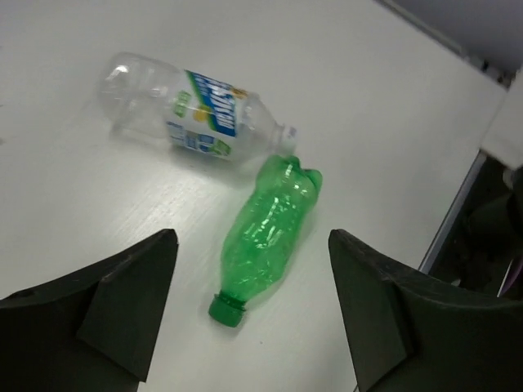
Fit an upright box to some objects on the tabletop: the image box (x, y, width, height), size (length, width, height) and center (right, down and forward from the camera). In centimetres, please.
- green plastic bottle: [209, 155, 114, 172], [14.9, 5.8, 6.0], [-0.1, 4.3, 29.1] cm
- clear plastic bottle: [97, 52, 200, 108], [18.7, 5.8, 6.4], [-6.0, -7.4, 32.2] cm

